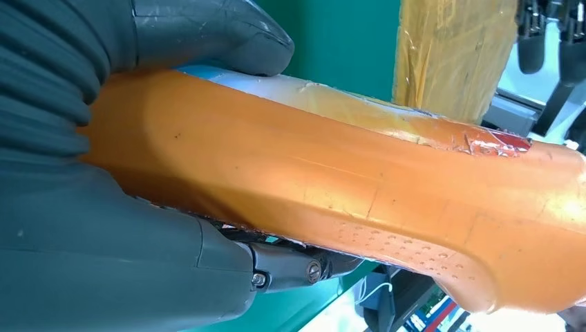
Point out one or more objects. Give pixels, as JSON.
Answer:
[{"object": "orange bottle", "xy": [346, 200]}]

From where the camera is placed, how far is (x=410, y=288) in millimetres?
1068

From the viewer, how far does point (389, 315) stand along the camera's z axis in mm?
836
